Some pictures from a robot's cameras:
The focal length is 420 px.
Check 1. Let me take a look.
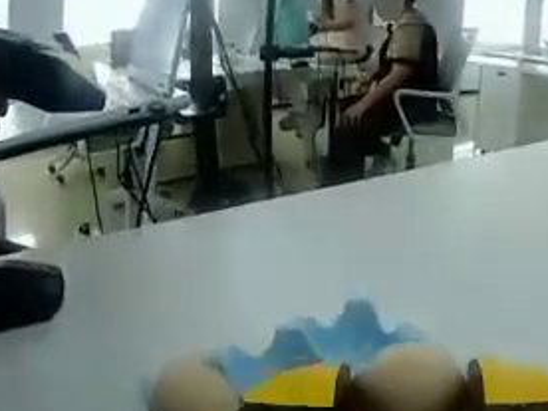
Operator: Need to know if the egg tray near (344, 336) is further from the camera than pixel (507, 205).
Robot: No
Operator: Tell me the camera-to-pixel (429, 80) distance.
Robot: Around 177.7 centimetres
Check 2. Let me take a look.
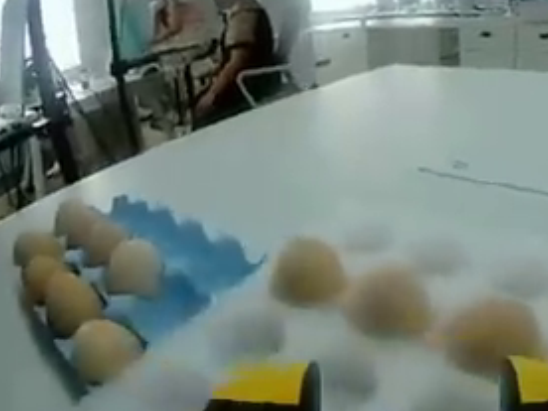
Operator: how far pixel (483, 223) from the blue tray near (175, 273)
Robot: Around 23.1 centimetres
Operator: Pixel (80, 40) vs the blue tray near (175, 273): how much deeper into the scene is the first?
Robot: Around 372.2 centimetres
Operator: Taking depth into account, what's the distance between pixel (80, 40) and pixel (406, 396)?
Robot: Around 479.0 centimetres
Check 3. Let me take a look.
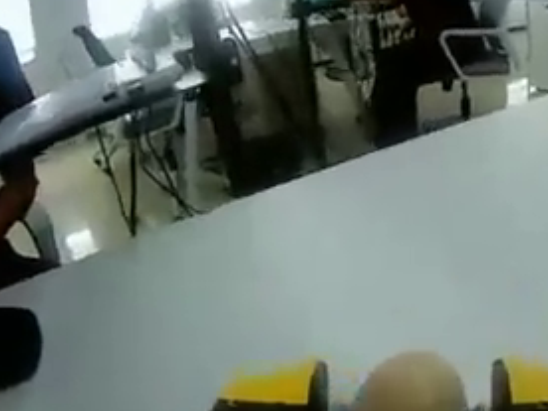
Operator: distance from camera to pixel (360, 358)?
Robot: Around 19.1 centimetres
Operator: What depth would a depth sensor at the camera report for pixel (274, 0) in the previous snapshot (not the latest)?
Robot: Around 403.6 centimetres
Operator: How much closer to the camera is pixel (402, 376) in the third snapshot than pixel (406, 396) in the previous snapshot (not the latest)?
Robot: 3.2 centimetres
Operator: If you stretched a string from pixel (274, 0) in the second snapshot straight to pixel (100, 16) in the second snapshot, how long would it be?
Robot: Around 199.0 centimetres
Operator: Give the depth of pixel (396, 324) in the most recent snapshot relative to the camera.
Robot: Around 20.4 centimetres
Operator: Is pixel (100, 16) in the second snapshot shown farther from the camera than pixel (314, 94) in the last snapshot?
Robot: Yes
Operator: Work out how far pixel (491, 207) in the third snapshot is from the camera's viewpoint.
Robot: Around 26.8 centimetres
